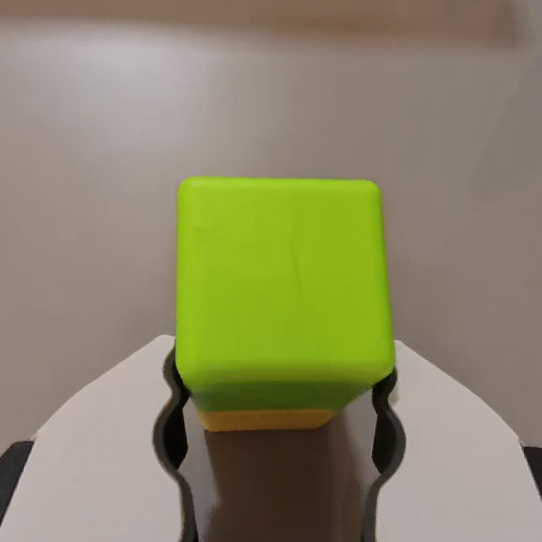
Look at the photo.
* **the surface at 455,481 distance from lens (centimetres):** 7.7
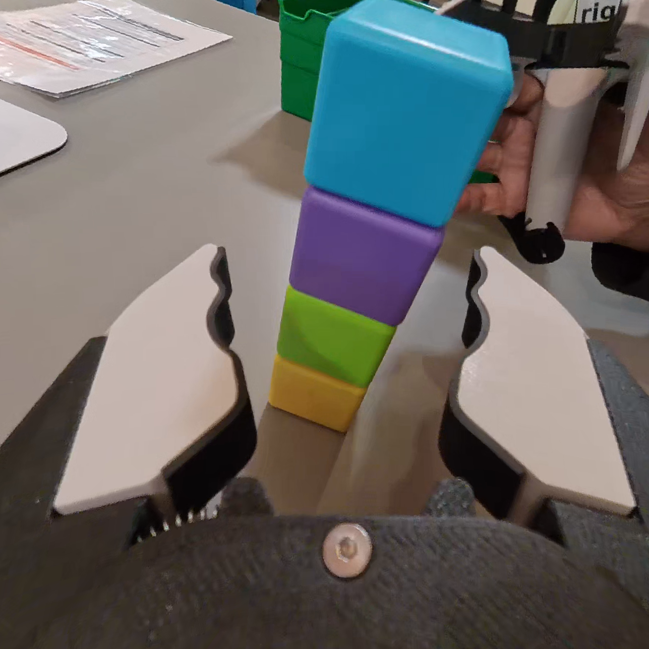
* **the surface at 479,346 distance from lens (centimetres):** 8.4
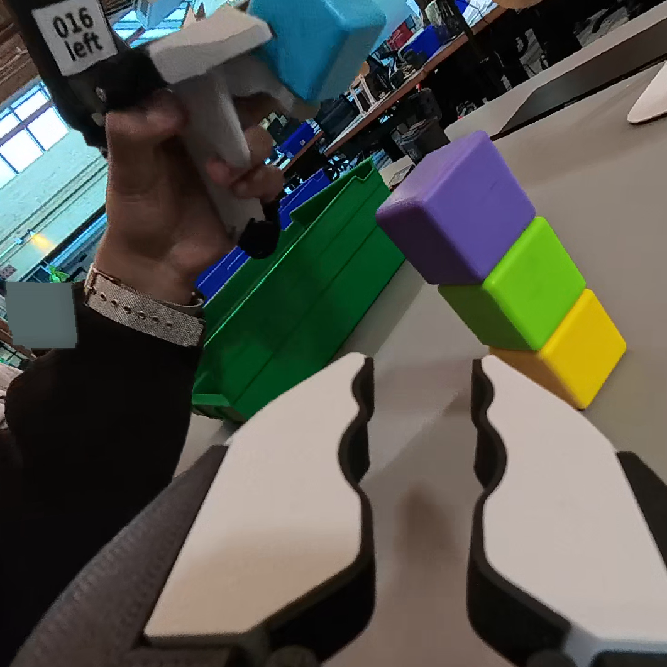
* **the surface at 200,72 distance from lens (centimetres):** 24.9
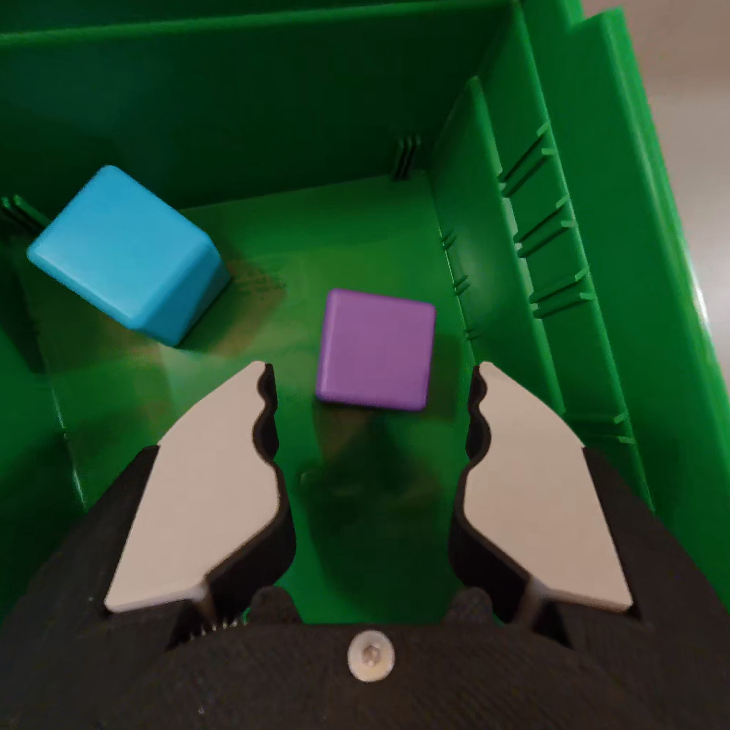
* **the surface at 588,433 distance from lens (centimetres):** 13.2
